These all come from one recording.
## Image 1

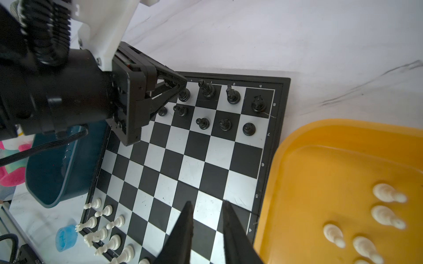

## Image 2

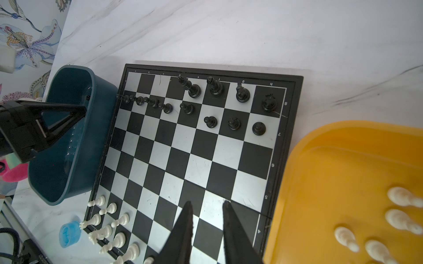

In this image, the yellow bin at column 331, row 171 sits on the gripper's right.
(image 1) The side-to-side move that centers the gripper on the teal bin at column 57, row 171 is 357 mm to the left.
